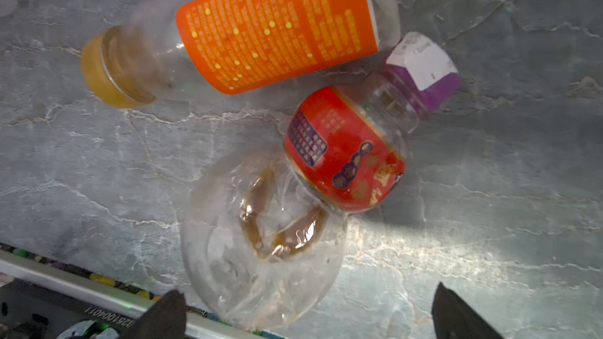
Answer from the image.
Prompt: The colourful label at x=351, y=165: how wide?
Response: roughly 1.3 in

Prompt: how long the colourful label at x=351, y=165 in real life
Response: I make the colourful label at x=351, y=165 about 2.0 in.

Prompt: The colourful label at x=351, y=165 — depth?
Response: Its depth is about 4.3 in.

